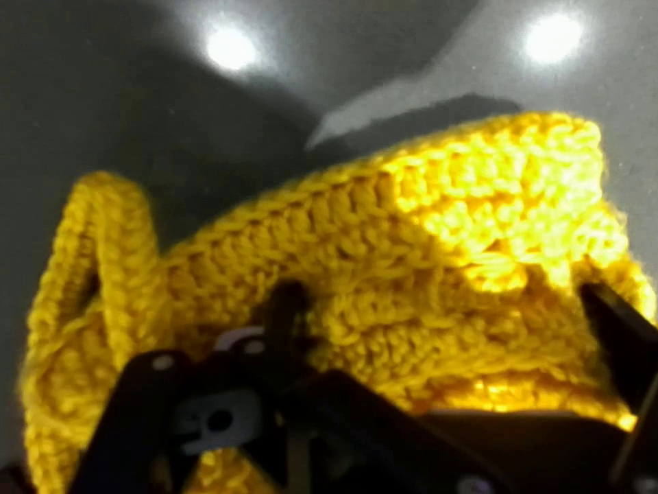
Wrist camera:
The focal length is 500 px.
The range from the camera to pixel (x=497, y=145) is 13 cm.
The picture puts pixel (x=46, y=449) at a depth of 14 cm.
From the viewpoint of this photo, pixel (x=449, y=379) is 14 cm away.
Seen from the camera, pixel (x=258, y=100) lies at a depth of 16 cm.
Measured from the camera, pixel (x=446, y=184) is 13 cm away.
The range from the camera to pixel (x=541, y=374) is 14 cm.
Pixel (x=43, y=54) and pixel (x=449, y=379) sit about 15 cm from each other.
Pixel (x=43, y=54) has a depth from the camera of 15 cm.
